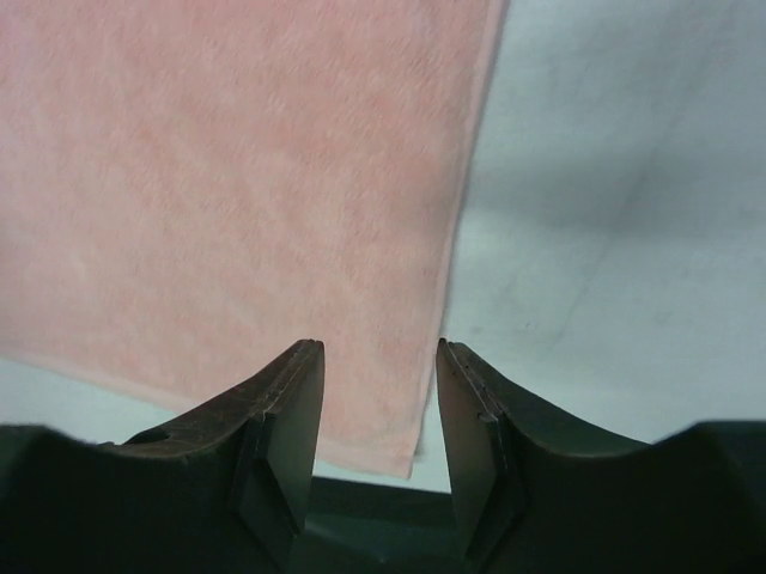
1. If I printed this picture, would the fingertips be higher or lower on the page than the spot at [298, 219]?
lower
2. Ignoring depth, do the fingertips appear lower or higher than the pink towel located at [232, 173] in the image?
lower
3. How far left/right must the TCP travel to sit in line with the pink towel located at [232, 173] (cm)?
6.5 to the left
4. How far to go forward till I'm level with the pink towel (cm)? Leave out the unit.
9.8
